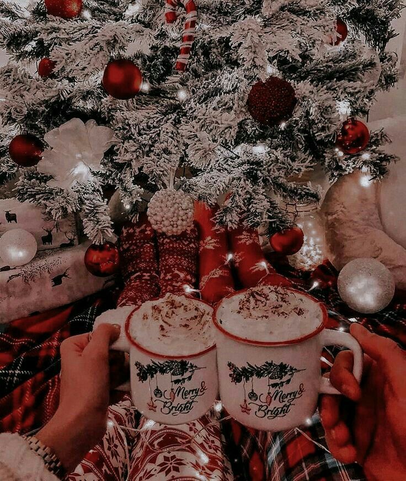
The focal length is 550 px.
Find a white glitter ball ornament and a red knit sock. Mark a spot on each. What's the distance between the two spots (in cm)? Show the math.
White glitter ball ornament: at (366, 285), depth ≈ 93.1 cm
Red knit sock: at (212, 256), depth ≈ 103.0 cm
Difference across the image ≈ 26.2 cm
Depth difference = 103.0 − 93.1 = 9.9 cm
Straight-line distance = √(difference across the image² + depth difference²) = √(26.2² + 9.9²) = 28.0 cm
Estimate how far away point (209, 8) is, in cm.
78.9
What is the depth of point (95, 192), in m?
0.93
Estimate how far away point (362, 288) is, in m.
0.94
